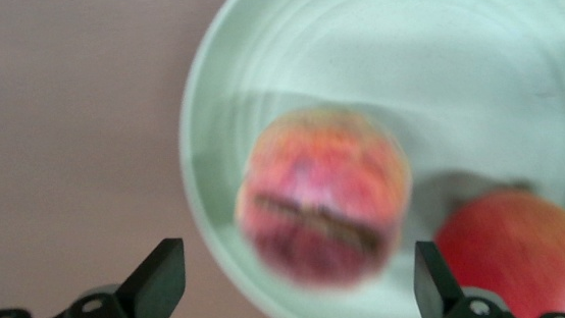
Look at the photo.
Which way should I jog the tool to line it up with the red apple at 531,262, left or right? Format: JSON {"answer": "right"}
From the wrist camera's point of view, how high or low is the plate at 428,4 relative to the gripper's aim (millimetres)? Format: JSON Count down as positive. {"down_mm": -105}
In the end effector frame, what up/down move lines me up with the red apple at 531,262 (millimetres)? Format: JSON Use signs: + is down. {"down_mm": 2}
how far forward along the tool axis is the plate at 428,4 relative to the finger tips
[millimetres] Format: JSON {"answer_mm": 39}
Do you need to move left to be aligned with the plate at 428,4? Format: JSON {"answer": false}
